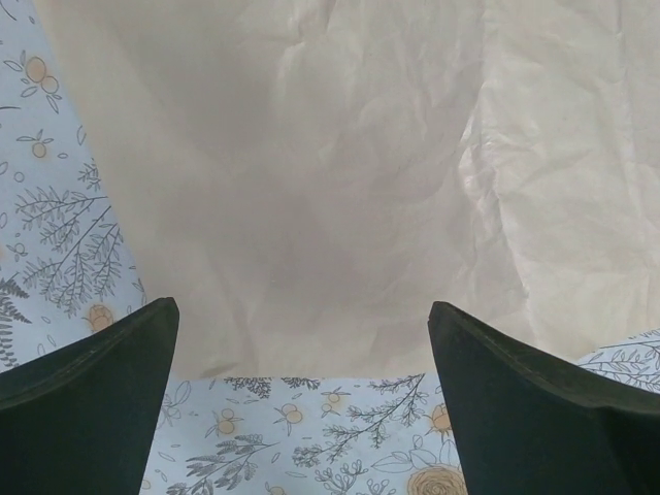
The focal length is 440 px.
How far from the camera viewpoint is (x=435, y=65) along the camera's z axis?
0.677ft

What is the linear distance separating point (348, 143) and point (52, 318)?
21.8 centimetres

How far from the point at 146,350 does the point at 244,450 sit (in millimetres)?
203

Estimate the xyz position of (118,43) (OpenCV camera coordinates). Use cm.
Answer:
(-10.7, -10.3, 21.9)

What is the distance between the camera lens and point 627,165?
21.1 cm

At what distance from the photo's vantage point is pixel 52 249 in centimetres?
26.0

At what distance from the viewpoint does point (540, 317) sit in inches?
9.38

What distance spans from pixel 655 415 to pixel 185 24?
231 mm

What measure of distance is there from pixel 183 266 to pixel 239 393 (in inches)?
3.51

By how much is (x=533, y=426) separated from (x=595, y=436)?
0.72 inches

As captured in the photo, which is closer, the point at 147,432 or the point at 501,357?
the point at 501,357

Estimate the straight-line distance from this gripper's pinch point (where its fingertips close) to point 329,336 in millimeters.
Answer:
112

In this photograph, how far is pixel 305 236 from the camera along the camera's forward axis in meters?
0.239

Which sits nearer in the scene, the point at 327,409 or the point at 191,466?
the point at 327,409

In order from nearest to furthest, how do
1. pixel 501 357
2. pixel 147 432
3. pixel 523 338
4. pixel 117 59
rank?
pixel 501 357 < pixel 147 432 < pixel 117 59 < pixel 523 338

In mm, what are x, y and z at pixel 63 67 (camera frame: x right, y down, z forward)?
(-140, -94, 225)

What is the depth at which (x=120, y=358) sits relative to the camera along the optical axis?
101mm

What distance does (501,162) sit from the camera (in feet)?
0.710

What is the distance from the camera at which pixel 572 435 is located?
71mm

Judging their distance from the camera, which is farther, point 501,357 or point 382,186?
point 382,186

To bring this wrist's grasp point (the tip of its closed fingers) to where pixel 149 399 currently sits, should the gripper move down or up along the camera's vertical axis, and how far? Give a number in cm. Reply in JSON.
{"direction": "down", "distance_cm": 2.2}

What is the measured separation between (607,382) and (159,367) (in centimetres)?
11.3

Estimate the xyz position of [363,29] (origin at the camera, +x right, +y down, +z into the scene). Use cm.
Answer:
(1.5, -10.0, 20.5)

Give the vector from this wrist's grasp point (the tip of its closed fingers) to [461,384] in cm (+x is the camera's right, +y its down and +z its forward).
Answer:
(4.4, 1.7, -2.8)

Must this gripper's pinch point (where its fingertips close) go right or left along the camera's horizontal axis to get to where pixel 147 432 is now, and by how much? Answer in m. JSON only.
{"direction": "left", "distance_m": 0.041}

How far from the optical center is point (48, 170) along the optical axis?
9.61 inches

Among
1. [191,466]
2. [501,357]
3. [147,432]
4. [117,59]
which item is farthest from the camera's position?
[191,466]
